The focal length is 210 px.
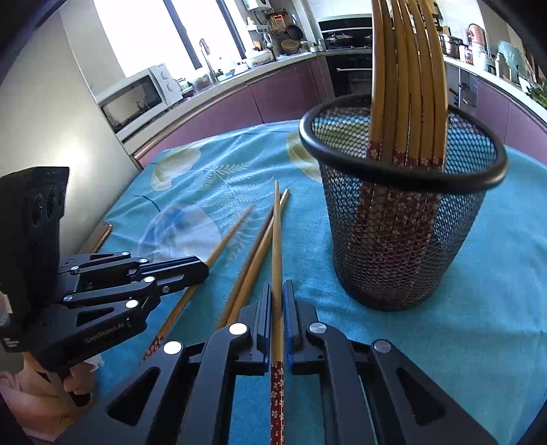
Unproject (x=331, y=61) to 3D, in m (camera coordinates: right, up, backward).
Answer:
(0.576, 1.802, -1.537)

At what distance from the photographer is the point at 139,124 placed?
65.2cm

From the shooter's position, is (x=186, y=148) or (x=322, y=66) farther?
(x=322, y=66)

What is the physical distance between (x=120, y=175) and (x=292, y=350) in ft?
1.89

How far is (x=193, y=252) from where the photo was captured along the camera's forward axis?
191 mm

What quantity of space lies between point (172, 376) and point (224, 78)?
5.878 ft

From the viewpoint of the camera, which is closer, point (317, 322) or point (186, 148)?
point (317, 322)

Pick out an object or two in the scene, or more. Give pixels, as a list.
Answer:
- mesh cup (403, 236)

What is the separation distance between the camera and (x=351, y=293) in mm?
121

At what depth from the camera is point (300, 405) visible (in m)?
0.09

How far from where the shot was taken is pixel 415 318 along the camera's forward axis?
3.83 inches

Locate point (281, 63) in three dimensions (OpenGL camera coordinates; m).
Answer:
(0.043, 1.213, -1.102)

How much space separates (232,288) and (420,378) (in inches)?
5.18

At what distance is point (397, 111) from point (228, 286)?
0.16m

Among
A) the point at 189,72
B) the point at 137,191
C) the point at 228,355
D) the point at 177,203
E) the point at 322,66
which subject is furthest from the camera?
the point at 322,66

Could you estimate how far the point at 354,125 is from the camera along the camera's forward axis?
0.09m

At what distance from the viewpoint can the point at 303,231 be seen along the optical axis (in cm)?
16.7

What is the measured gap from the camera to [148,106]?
2.156 ft
